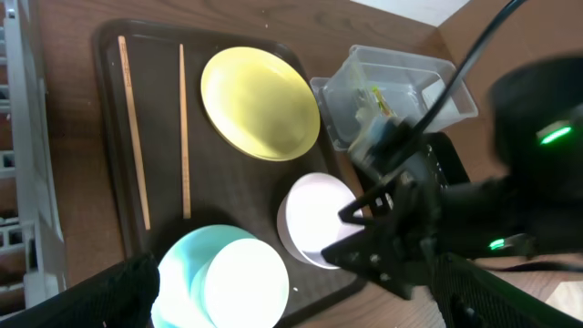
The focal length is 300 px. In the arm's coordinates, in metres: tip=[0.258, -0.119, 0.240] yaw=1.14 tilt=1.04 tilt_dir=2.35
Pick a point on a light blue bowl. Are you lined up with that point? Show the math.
Light blue bowl: at (177, 308)
Spot straight below the gripper: (168, 299)
Gap right in the picture ≈ 0.008 m
Gap up in the picture ≈ -0.006 m
Picture right, in the arm's axes = (cos(yaw), sin(yaw)) = (cos(1.14), sin(1.14)) = (0.418, 0.909)
Picture up, in the arm's axes = (-sin(yaw), cos(yaw)) = (-0.909, 0.418)
Move = gap right · picture right + gap up · picture up = 0.008 · (0.418, 0.909) + (-0.006) · (-0.909, 0.418) = (0.009, 0.005) m
Goal = tip + move = (0.258, -0.119) + (0.009, 0.005) = (0.267, -0.114) m
Length of the move = √(0.009² + 0.005²) = 0.010 m
Lined up (within 0.02 m)? 0.010 < 0.02, so yes
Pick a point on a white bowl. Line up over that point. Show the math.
White bowl: at (312, 228)
Spot straight below the gripper: (168, 299)
Gap right in the picture ≈ 0.173 m
Gap up in the picture ≈ 0.097 m
Picture right, in the arm's axes = (cos(yaw), sin(yaw)) = (cos(1.14), sin(1.14)) = (0.418, 0.909)
Picture up, in the arm's axes = (-sin(yaw), cos(yaw)) = (-0.909, 0.418)
Move = gap right · picture right + gap up · picture up = 0.173 · (0.418, 0.909) + 0.097 · (-0.909, 0.418) = (-0.016, 0.198) m
Goal = tip + move = (0.258, -0.119) + (-0.016, 0.198) = (0.242, 0.079) m
Length of the move = √((-0.016)² + 0.198²) = 0.199 m
Lined up already (within 0.02 m)? 0.199 ≥ 0.02, so no
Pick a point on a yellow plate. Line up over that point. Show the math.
Yellow plate: at (258, 96)
Spot straight below the gripper: (168, 299)
Gap right in the picture ≈ 0.077 m
Gap up in the picture ≈ 0.280 m
Picture right, in the arm's axes = (cos(yaw), sin(yaw)) = (cos(1.14), sin(1.14)) = (0.418, 0.909)
Picture up, in the arm's axes = (-sin(yaw), cos(yaw)) = (-0.909, 0.418)
Move = gap right · picture right + gap up · picture up = 0.077 · (0.418, 0.909) + 0.280 · (-0.909, 0.418) = (-0.222, 0.187) m
Goal = tip + move = (0.258, -0.119) + (-0.222, 0.187) = (0.036, 0.068) m
Length of the move = √((-0.222)² + 0.187²) = 0.290 m
Lined up already (within 0.02 m)? 0.290 ≥ 0.02, so no
